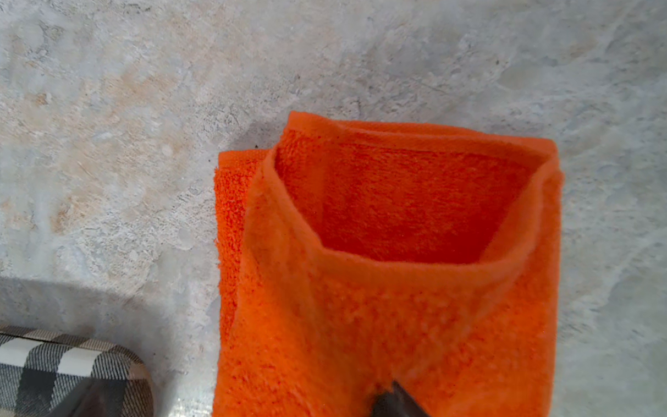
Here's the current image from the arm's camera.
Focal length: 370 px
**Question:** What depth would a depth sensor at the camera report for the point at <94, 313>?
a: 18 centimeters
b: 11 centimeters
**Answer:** a: 18 centimeters

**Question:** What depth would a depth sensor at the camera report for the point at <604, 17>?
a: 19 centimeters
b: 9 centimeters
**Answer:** a: 19 centimeters

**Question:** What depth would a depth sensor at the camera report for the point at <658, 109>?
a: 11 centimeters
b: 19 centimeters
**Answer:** b: 19 centimeters

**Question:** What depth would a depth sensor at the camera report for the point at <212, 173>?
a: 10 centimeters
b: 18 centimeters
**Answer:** b: 18 centimeters

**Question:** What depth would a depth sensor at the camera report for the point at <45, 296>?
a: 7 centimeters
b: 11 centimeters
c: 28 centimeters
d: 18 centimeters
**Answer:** d: 18 centimeters

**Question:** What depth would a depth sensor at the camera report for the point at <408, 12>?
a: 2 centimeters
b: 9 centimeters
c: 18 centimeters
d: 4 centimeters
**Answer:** c: 18 centimeters

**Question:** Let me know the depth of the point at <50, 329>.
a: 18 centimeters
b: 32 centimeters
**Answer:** a: 18 centimeters

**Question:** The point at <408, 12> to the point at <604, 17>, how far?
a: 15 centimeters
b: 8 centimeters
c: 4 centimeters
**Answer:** b: 8 centimeters

